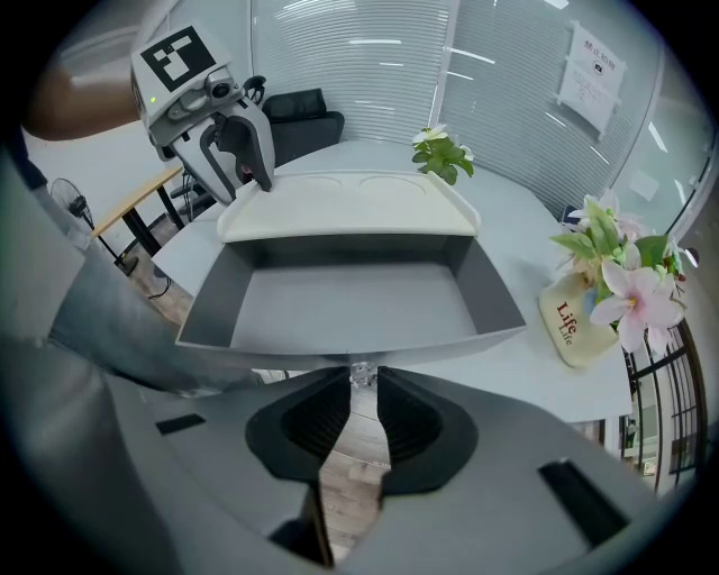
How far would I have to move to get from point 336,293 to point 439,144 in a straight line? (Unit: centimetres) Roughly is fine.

~27 centimetres

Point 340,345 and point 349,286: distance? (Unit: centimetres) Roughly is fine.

~6 centimetres

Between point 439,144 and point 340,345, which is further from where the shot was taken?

point 439,144

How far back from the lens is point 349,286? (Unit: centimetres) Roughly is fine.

~17 centimetres

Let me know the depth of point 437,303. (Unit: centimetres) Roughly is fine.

~17 centimetres

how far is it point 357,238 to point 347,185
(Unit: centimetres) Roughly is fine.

~7 centimetres

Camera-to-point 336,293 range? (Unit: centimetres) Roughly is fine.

~17 centimetres

